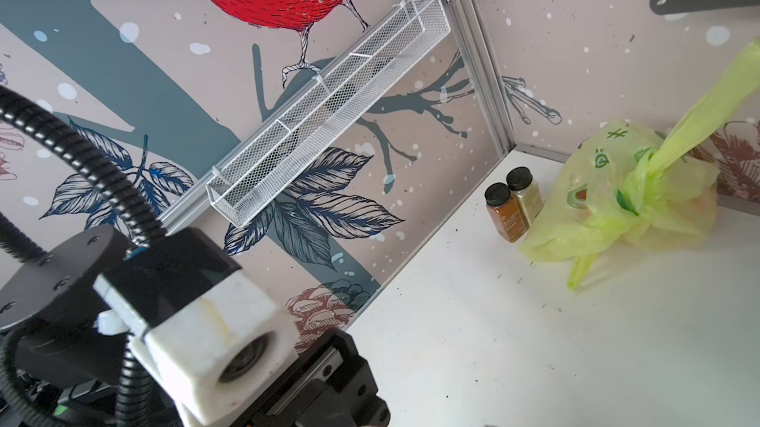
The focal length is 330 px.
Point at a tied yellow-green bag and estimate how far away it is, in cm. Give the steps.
Position in the image: (631, 189)
Edge pixels: (642, 126), (705, 238)
Apparent span = sqrt((705 - 642)^2 + (238 - 126)^2) = 129 px
True span ≈ 13.9 cm
Distance from the camera = focal length * true span / apparent span = 330 * 13.9 / 129 = 35.6 cm
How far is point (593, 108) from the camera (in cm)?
60.3
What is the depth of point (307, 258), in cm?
68.2
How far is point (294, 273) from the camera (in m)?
0.678
